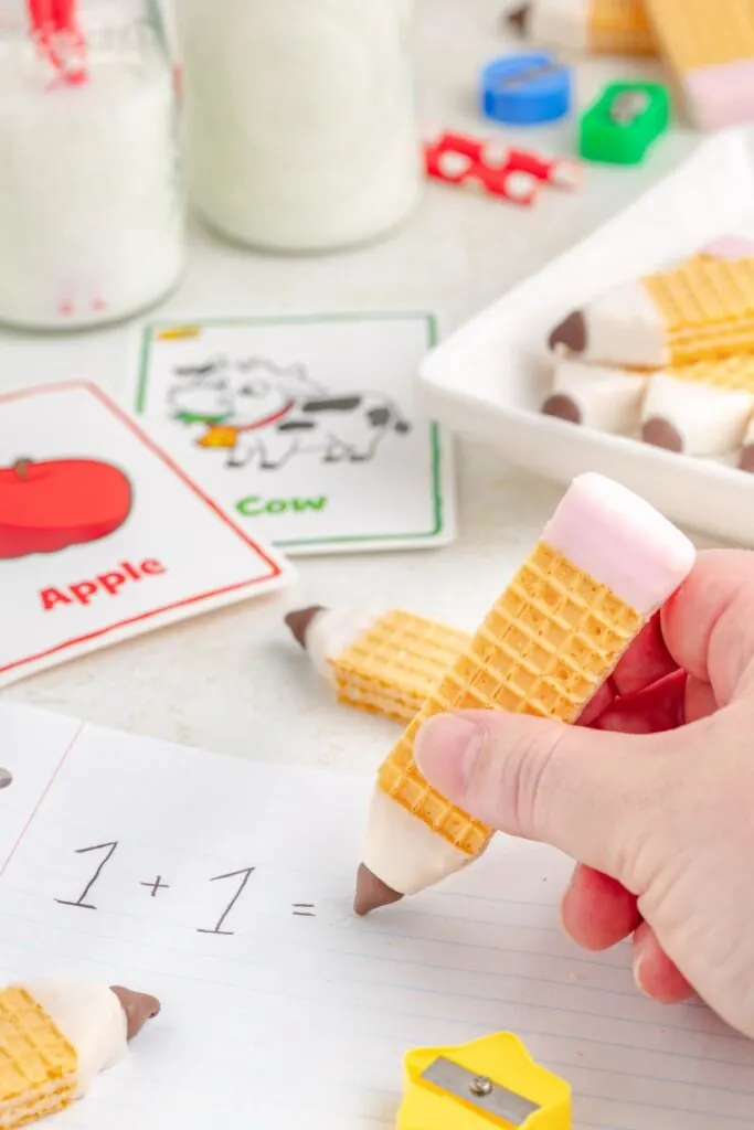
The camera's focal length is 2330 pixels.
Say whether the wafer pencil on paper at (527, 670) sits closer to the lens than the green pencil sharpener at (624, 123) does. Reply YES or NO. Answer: YES
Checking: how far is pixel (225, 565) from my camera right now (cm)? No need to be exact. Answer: 51 cm
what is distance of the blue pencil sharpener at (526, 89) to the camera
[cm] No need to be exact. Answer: 68 cm
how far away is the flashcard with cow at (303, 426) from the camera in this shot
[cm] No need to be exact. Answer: 56 cm
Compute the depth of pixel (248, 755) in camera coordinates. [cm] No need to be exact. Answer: 47 cm
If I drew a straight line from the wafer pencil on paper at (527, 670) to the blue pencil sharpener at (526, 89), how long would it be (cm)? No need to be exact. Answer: 31 cm
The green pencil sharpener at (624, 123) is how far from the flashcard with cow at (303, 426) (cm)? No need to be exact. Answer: 16 cm
